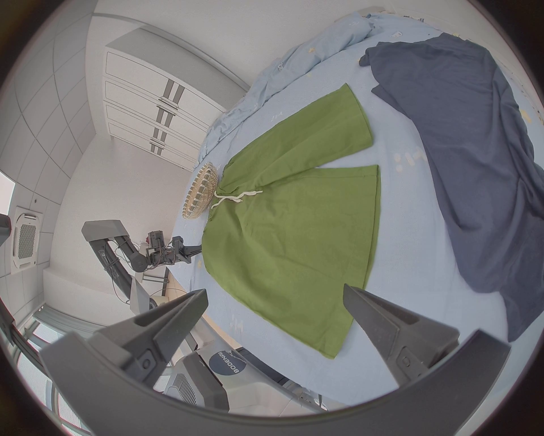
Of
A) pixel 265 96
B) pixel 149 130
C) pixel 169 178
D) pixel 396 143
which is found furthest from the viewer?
pixel 169 178

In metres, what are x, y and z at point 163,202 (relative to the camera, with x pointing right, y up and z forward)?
(-2.078, 0.305, 2.440)

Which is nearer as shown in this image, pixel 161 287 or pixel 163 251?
pixel 163 251

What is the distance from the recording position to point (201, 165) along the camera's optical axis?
1.112 meters

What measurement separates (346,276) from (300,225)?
0.107 m

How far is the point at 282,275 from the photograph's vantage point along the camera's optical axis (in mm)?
227

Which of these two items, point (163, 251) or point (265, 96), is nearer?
point (163, 251)

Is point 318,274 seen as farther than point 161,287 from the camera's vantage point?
No

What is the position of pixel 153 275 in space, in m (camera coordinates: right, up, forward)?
(-2.543, -1.233, 2.536)

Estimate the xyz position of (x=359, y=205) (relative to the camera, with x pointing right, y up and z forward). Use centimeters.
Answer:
(12.2, 1.8, 18.2)

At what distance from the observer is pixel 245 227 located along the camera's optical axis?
1.068ft

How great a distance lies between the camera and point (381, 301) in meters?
0.060

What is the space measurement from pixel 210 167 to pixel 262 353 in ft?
1.993

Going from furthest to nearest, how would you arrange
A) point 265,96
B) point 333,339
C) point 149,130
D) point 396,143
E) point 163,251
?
point 149,130, point 265,96, point 163,251, point 396,143, point 333,339

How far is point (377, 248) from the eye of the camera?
15.4 cm

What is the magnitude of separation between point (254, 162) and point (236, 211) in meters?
0.140

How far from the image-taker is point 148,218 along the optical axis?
237.4cm

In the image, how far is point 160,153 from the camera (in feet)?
6.112

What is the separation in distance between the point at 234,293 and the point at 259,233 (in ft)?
0.451

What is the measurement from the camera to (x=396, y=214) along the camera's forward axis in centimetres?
14.8

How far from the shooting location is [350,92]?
0.248m

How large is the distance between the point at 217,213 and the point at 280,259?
0.889 feet

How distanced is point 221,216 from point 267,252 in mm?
205
